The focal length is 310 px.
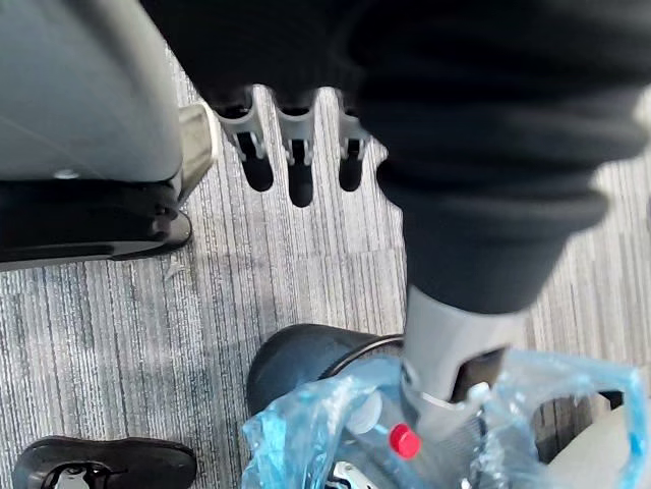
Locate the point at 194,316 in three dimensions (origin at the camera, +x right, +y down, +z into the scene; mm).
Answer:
(-197, 90, 432)

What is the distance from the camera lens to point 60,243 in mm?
135

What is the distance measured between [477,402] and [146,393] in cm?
46.0

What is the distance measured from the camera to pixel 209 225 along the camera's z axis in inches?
17.61

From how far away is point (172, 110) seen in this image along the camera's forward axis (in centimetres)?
14.8

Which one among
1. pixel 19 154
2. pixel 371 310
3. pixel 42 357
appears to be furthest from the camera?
pixel 371 310

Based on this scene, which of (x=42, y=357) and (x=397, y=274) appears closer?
(x=42, y=357)

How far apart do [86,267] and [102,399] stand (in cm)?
16.8

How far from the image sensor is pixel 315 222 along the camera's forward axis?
514mm

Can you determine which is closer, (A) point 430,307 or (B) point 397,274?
(A) point 430,307

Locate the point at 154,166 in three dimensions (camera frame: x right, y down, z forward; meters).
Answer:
(-0.087, -0.041, 0.148)

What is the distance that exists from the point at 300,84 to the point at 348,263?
1.543 feet

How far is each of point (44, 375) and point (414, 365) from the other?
489 millimetres

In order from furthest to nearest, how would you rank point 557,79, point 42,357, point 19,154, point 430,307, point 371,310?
point 371,310
point 42,357
point 19,154
point 430,307
point 557,79

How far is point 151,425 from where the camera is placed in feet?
1.328

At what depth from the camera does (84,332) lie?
15.27 inches

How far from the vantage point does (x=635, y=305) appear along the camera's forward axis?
2.901ft

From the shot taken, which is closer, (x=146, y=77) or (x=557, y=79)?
(x=557, y=79)

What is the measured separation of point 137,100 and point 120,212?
0.058 m

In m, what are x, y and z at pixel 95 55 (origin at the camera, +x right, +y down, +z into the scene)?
(-0.065, -0.053, 0.083)

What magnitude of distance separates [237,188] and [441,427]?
44.8cm

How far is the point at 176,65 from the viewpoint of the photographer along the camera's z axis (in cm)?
43.8

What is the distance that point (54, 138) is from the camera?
101 millimetres
